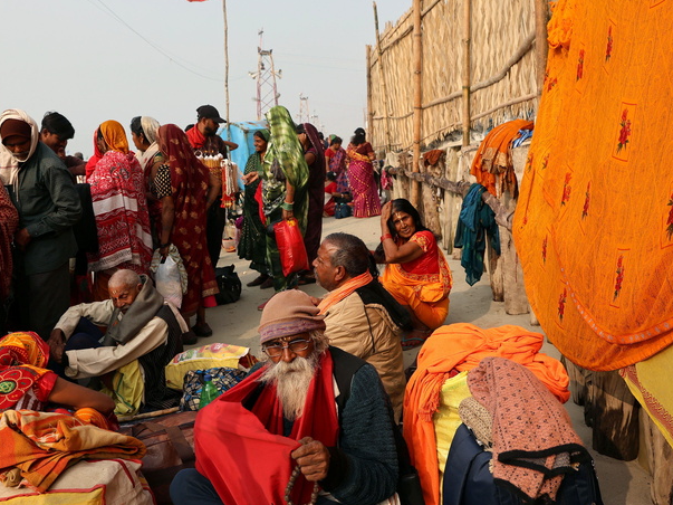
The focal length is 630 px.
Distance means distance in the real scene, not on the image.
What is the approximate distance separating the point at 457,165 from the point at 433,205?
181cm

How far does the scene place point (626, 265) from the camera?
8.09 feet

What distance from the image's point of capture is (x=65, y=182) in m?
4.33

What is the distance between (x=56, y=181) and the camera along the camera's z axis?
431 cm

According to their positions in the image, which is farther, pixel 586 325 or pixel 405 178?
pixel 405 178

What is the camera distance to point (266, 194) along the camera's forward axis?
6.64 metres

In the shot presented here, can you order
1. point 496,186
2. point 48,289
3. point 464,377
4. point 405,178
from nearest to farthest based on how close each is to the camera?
point 464,377, point 48,289, point 496,186, point 405,178

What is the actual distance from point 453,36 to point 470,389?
700 centimetres

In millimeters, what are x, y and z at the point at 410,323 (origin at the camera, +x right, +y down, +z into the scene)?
(518, 498, 4436)

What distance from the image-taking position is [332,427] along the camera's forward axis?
8.15ft

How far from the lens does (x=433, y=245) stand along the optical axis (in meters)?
5.10

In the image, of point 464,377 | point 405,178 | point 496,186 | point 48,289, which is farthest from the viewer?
point 405,178

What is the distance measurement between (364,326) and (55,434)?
154 centimetres

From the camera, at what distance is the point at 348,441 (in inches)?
96.6

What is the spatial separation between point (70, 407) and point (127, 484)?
575 mm

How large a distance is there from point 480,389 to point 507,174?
288 centimetres

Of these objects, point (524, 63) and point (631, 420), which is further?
point (524, 63)

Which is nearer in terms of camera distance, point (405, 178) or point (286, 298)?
point (286, 298)

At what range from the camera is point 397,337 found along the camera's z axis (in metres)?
3.49

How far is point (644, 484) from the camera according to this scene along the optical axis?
2.91 meters

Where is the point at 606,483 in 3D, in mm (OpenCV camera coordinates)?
(1258, 1073, 2953)

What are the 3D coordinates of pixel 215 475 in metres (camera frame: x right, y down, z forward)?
(-0.48, 0.88, 2.50)

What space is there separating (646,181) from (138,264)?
3913mm
